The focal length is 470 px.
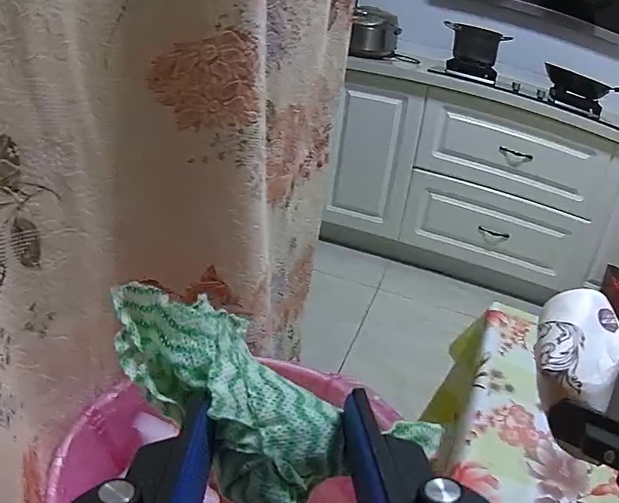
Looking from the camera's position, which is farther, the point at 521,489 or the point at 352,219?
the point at 352,219

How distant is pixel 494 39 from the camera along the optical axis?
161.7 cm

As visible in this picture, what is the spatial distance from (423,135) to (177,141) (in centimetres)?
152.3

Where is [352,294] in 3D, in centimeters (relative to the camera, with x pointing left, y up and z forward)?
(-15.8, -15.6, 168.3)

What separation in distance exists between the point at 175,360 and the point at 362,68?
5.546 feet

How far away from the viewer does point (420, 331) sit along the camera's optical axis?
60.20 inches

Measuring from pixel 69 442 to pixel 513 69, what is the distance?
2186 mm

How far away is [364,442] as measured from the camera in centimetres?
9.6

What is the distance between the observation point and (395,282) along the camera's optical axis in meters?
1.788

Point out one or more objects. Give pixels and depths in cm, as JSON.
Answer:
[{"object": "crumpled green-and-white cloth", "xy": [251, 407], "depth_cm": 12.3}, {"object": "cup", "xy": [581, 347], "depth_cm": 17.5}, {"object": "pink trash bin", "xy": [100, 449], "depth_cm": 28.6}]

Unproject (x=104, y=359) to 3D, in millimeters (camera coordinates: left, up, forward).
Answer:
(140, -72, 290)

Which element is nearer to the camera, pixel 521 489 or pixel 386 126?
pixel 521 489

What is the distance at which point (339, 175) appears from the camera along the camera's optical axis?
1850 mm

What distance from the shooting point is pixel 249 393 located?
0.125 meters

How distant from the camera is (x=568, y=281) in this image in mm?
1664

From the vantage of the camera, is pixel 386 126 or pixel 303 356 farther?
pixel 386 126

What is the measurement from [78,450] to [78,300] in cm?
10.3

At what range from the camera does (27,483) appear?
190mm
